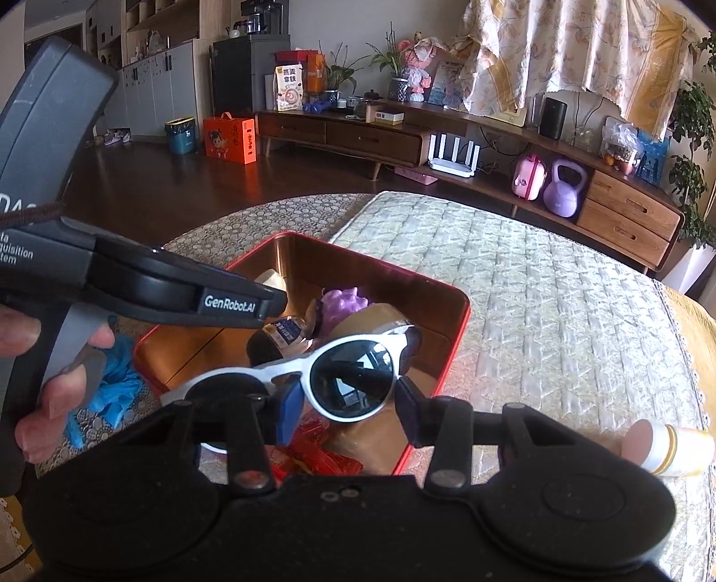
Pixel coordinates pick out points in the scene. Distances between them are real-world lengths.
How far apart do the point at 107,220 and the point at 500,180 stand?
7.242 ft

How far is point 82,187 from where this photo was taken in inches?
78.39

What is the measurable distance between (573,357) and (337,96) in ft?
6.788

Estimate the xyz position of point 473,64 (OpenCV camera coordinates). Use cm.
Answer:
(60.0, -118.6, 124.6)

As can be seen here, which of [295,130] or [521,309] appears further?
[295,130]

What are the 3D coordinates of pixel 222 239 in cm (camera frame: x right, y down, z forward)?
(-17.0, -8.8, 41.3)

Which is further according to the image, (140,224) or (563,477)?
(140,224)

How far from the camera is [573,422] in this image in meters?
0.225

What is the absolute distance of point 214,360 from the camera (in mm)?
257

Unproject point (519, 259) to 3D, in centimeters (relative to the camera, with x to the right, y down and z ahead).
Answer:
(22.4, -6.1, 40.1)

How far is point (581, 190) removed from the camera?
1199mm

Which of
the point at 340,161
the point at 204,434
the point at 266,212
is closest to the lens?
the point at 204,434

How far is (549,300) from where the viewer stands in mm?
343

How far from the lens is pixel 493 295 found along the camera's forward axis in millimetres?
344

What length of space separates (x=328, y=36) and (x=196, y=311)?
2325 millimetres

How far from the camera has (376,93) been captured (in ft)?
5.593

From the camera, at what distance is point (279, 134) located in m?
1.902

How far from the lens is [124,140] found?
293.6 centimetres

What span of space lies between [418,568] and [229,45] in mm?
2553

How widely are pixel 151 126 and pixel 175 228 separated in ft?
7.146

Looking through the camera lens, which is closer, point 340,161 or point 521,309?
point 521,309

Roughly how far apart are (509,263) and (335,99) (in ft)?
6.237

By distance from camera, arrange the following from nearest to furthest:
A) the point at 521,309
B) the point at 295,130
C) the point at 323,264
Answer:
1. the point at 323,264
2. the point at 521,309
3. the point at 295,130
